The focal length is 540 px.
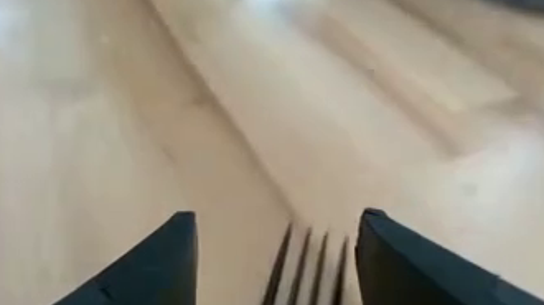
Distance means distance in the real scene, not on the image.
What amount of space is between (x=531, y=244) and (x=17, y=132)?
19.7cm

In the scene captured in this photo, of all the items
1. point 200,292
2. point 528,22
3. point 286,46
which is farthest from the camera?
point 528,22

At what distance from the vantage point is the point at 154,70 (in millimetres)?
257

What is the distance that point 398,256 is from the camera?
3.46 inches

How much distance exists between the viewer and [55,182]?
19.2 centimetres

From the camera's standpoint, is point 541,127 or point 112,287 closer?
point 112,287

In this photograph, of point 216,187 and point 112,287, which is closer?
point 112,287

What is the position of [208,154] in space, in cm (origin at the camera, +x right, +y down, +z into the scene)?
(-2.5, 0.1, 21.0)

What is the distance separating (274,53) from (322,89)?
0.130ft

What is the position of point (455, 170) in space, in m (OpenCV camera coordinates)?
(0.070, 0.007, 0.211)

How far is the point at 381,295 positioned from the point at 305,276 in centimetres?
7.4

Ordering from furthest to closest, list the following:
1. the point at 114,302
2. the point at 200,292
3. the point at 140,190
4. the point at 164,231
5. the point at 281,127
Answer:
the point at 281,127, the point at 140,190, the point at 200,292, the point at 164,231, the point at 114,302

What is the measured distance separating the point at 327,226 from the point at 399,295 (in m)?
0.097

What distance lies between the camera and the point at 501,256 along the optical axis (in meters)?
0.179

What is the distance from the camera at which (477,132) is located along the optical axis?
231 mm

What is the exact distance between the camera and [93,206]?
0.184 meters

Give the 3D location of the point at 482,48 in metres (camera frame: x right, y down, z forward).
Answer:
(0.111, -0.056, 0.291)

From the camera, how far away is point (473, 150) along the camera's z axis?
8.73 inches

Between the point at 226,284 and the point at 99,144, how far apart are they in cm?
8.5

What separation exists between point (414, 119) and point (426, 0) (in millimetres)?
133

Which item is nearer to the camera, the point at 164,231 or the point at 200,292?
the point at 164,231

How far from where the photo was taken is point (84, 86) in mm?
244

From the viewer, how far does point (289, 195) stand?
19.5 cm
